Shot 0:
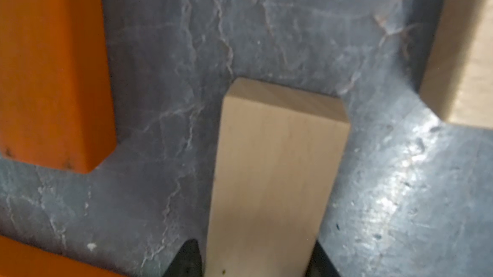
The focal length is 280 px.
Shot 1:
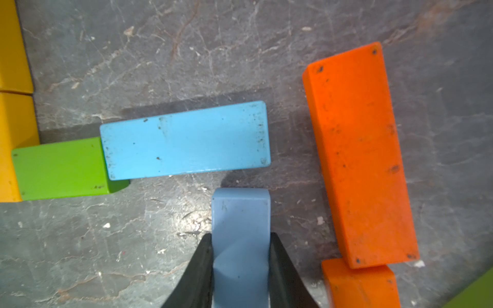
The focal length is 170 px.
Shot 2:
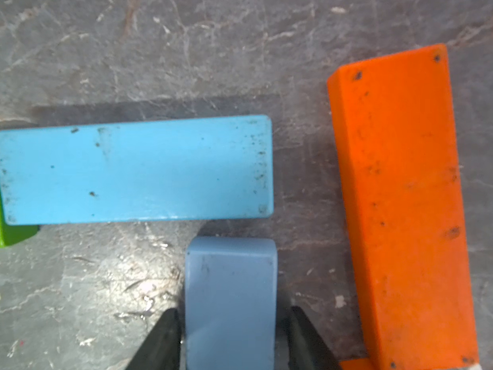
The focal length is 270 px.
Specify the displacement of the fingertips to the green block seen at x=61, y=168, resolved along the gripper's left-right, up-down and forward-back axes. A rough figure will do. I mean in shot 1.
10 cm left / 4 cm up / 2 cm forward.
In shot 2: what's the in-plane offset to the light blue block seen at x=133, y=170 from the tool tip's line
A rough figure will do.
3 cm left / 5 cm up.
